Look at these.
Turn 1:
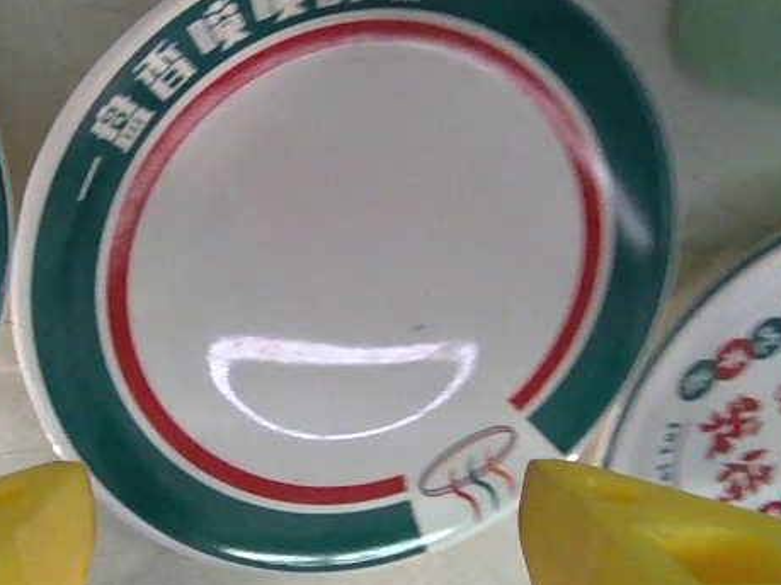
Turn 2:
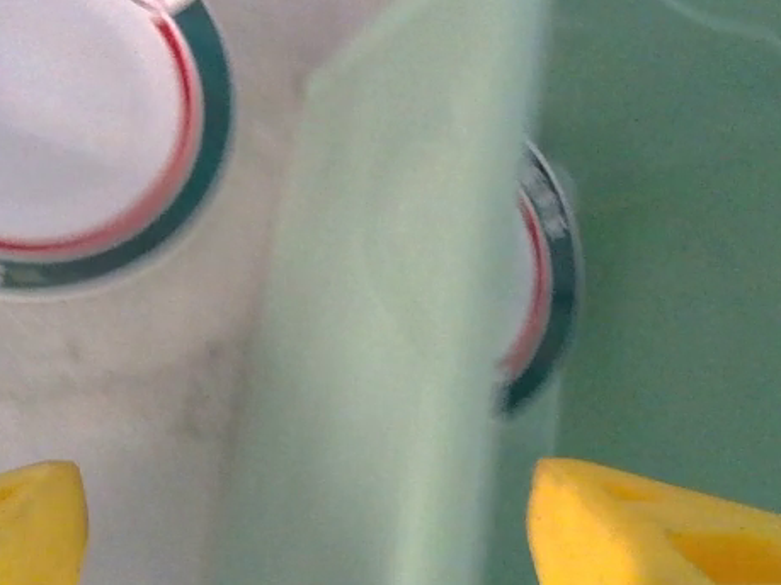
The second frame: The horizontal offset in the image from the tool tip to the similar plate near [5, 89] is thirteen centimetres left.
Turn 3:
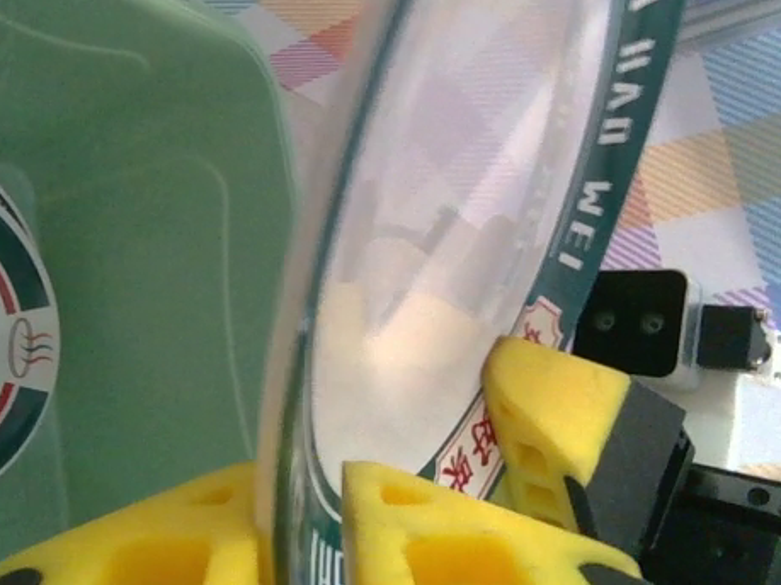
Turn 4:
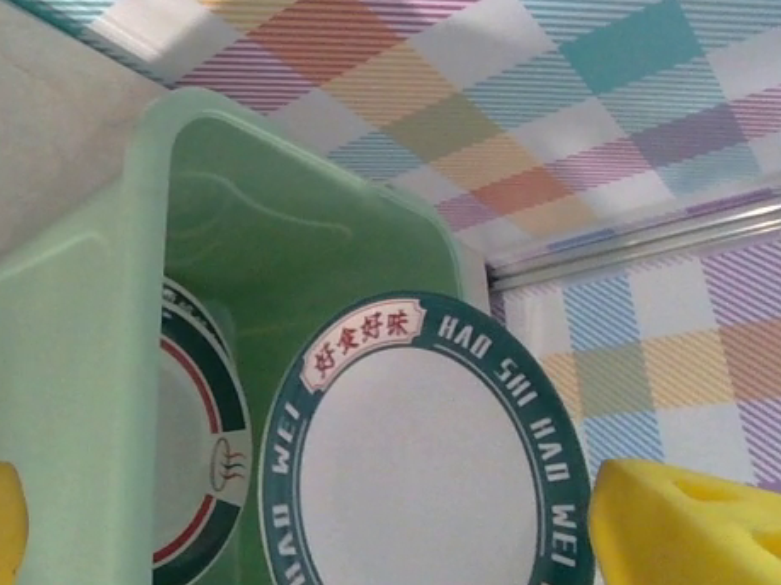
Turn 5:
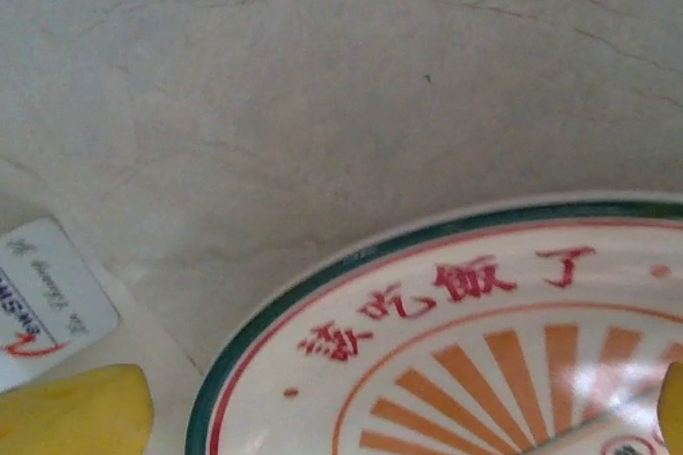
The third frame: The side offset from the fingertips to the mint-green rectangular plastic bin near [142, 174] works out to nine centimetres left.
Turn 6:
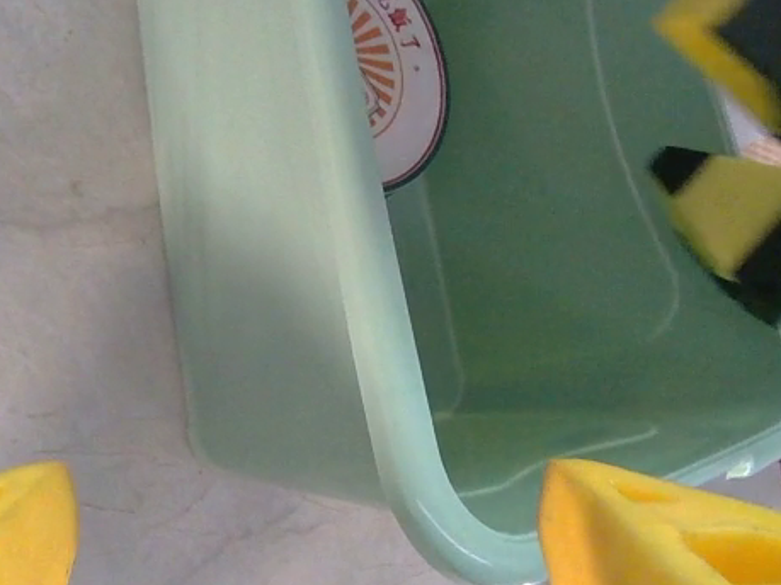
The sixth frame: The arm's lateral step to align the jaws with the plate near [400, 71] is six centimetres right.
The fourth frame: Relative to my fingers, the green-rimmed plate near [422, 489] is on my right.
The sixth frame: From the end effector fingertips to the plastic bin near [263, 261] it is sixteen centimetres.
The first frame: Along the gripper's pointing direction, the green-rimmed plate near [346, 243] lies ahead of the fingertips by ten centimetres.
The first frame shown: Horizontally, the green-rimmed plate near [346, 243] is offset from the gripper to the right.
